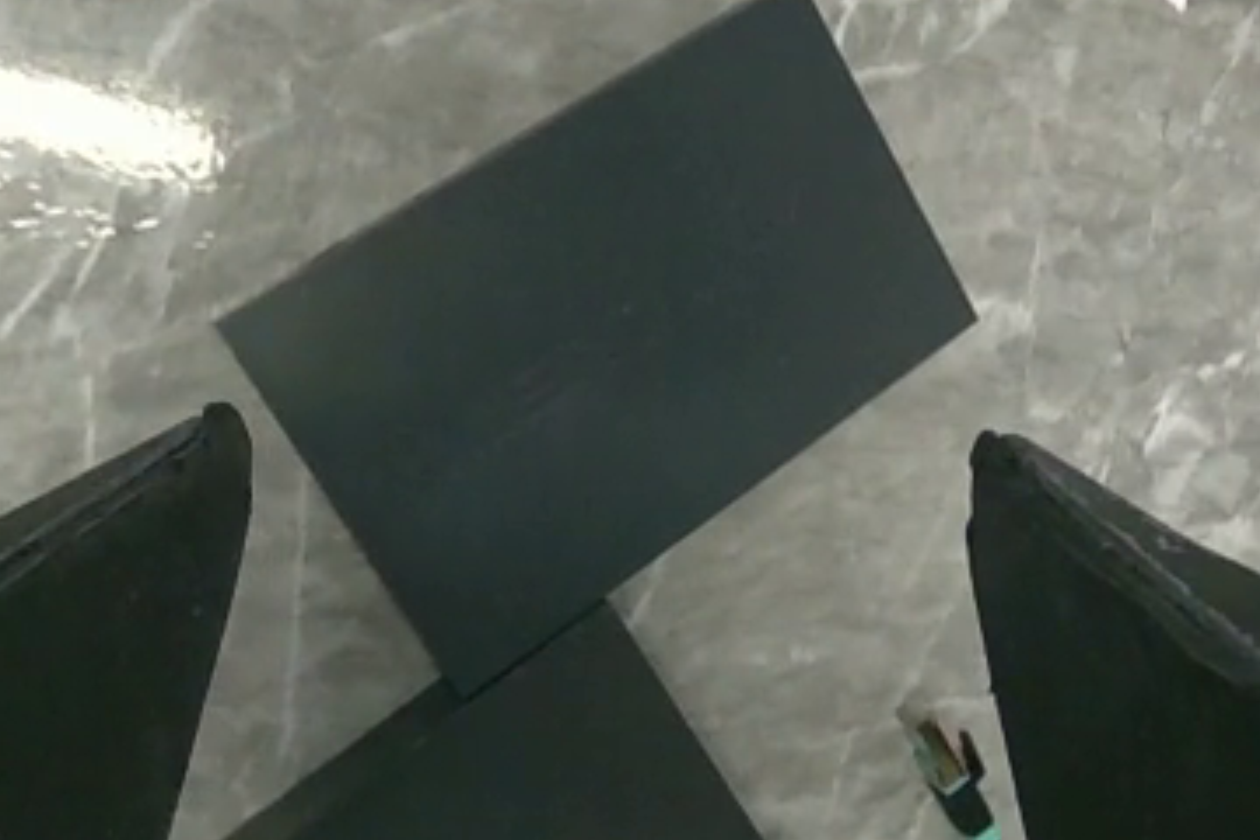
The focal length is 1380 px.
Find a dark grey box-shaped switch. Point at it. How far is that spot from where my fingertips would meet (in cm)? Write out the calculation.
Where the fingertips would meet: pixel (605, 455), depth ≈ 14.9 cm
Dark grey box-shaped switch: pixel (530, 379), depth ≈ 30.8 cm
Forward = object depth − fingertip depth = 30.8 − 14.9 = 15.9 cm
Right of the fingertips ≈ -2.3 cm
Down from the fingertips ≈ 0.2 cm
Total distance = √(forward² + right² + down²) = √(15.9² + (-2.3)² + 0.2²) = 16.1 cm
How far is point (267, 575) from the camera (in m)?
0.31
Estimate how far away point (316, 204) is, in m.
0.32
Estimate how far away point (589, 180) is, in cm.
31.3
